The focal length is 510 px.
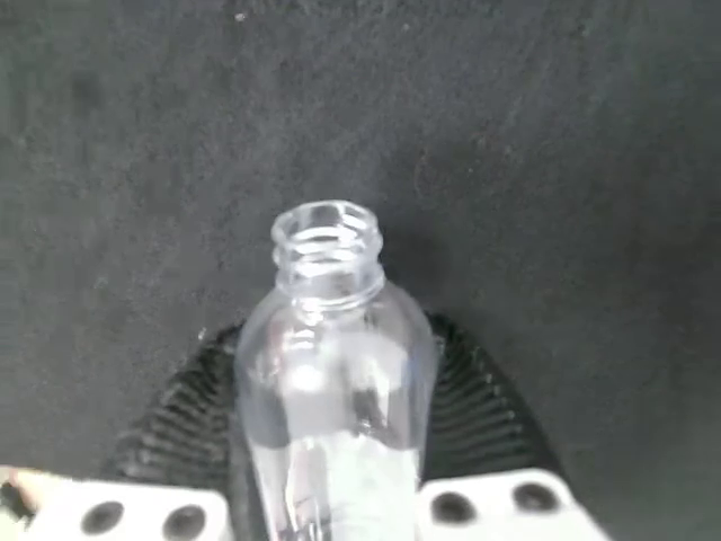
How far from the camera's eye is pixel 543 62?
9.7 cm

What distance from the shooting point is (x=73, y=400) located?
0.533 ft

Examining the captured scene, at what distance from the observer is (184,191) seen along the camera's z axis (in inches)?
4.72

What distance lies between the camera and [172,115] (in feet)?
0.36

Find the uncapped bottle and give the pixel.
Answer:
[328,259]

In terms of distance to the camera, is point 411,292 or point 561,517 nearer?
point 561,517

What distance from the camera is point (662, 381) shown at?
133 mm

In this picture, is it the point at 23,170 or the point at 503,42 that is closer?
the point at 503,42

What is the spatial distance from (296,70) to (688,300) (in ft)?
0.34

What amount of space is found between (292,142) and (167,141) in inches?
1.12

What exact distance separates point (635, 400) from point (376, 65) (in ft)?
0.36

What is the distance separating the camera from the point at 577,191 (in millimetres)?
109

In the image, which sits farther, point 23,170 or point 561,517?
point 23,170

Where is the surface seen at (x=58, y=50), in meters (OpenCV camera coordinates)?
(-0.062, -0.045, 0.107)

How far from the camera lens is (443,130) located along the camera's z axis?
10.5 centimetres

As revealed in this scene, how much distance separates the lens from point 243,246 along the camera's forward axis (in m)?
0.13

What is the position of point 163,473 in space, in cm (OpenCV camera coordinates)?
(-3.1, 3.5, 8.5)
